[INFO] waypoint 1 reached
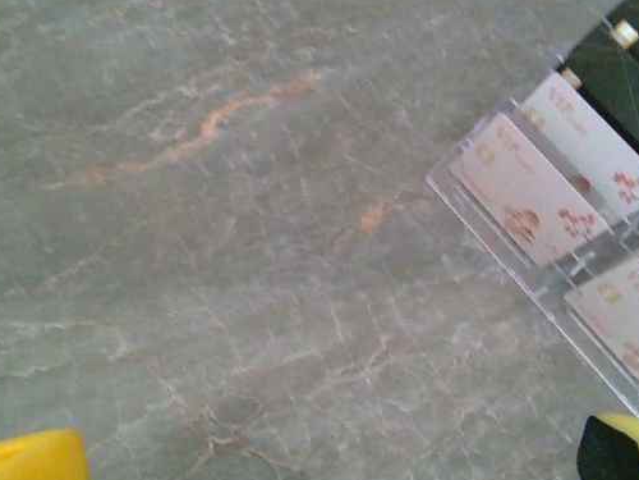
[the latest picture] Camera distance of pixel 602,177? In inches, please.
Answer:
Approx. 10.7 inches.
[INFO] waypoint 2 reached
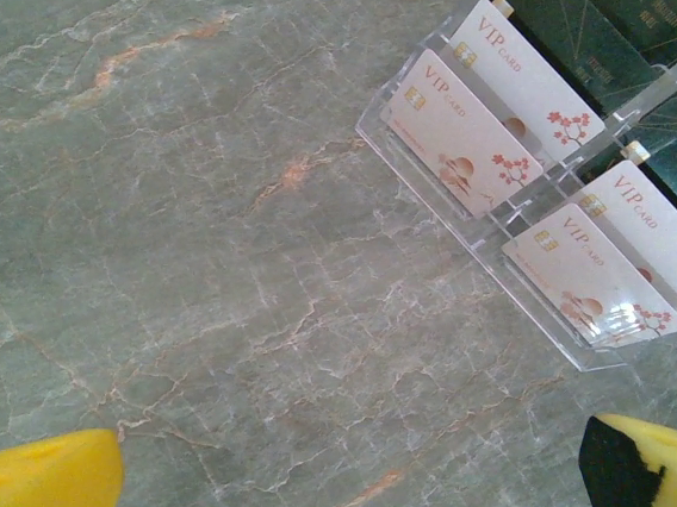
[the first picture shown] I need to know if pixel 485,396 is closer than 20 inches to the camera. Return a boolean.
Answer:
True
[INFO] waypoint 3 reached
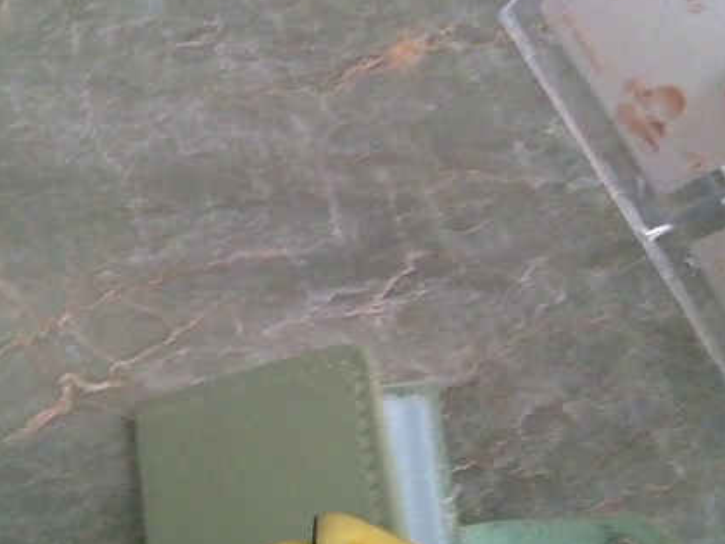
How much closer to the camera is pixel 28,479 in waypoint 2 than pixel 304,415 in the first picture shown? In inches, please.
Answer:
7.6 inches.
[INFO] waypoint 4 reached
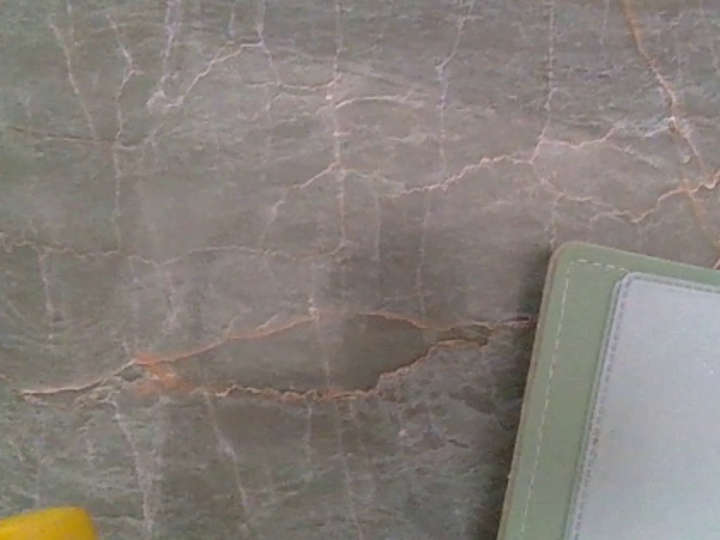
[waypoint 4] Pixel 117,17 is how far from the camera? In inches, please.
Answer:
Approx. 5.7 inches.
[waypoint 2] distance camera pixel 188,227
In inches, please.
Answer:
Approx. 9.6 inches.
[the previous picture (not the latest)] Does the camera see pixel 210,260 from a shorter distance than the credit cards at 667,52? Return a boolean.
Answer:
True
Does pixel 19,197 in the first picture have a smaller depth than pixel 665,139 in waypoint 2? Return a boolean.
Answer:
False
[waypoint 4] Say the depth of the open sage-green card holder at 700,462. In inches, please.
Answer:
Approx. 5.4 inches.
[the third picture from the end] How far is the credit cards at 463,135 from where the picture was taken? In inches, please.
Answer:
Approx. 9.9 inches.
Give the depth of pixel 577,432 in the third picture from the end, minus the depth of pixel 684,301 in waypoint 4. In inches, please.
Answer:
4.8 inches.
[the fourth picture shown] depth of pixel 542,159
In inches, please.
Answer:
Approx. 5.5 inches.
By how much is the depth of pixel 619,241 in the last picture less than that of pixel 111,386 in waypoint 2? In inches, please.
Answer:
3.1 inches.
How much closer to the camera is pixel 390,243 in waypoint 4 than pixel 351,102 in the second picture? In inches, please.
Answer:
5.5 inches.
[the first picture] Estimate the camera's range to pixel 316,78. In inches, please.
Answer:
Approx. 13.1 inches.
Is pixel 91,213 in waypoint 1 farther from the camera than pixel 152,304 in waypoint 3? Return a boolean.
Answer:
True
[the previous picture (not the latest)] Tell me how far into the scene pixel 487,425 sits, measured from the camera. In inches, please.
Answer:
Approx. 8.2 inches.
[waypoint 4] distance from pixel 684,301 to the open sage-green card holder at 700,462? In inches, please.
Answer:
Approx. 1.4 inches.
